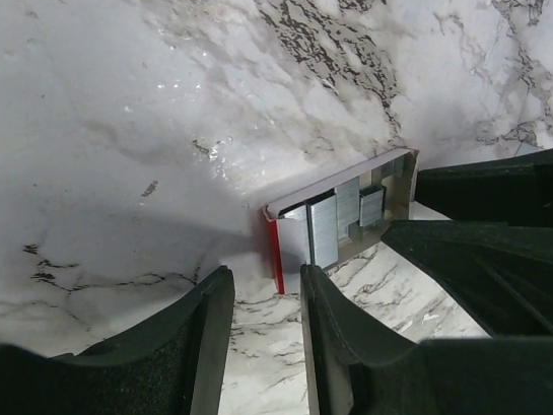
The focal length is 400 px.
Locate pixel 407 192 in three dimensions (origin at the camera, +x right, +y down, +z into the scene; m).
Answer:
(0.058, -0.007, 0.176)

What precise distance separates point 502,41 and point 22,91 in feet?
0.61

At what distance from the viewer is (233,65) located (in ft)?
0.39

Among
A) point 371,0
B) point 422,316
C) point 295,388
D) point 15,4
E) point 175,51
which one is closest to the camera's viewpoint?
point 15,4

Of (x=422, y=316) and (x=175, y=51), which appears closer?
(x=175, y=51)

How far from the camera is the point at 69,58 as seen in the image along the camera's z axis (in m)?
0.10

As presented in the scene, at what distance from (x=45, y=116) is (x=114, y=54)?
23 mm

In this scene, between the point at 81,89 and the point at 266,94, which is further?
the point at 266,94

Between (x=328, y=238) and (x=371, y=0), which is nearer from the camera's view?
(x=371, y=0)

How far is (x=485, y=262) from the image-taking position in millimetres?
138

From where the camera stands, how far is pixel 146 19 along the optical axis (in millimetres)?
100

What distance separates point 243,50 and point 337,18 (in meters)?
0.03

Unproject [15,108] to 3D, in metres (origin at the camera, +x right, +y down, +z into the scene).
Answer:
(-0.061, -0.023, 0.094)

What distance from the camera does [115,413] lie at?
5.0cm

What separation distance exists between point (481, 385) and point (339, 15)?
0.12 metres

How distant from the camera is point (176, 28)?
0.343ft

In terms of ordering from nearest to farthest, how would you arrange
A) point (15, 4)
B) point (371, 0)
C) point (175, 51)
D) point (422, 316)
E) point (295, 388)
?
point (15, 4) < point (175, 51) < point (371, 0) < point (295, 388) < point (422, 316)

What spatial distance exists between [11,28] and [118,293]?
0.08 metres

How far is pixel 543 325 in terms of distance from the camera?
134mm

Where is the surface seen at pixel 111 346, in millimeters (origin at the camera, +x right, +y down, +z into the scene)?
(-32, 27, 75)

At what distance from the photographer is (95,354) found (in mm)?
71

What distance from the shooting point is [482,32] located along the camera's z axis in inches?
6.55
